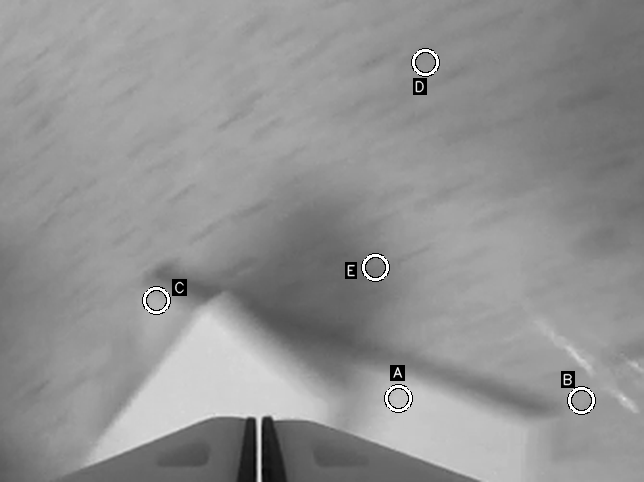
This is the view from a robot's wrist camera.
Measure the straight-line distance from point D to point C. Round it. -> 9 centimeters
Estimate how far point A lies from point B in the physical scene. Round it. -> 3 centimeters
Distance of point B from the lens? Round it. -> 13 centimeters
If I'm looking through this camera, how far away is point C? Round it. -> 18 centimeters
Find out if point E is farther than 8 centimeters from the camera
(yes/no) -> yes
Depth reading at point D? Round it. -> 13 centimeters
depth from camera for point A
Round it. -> 15 centimeters
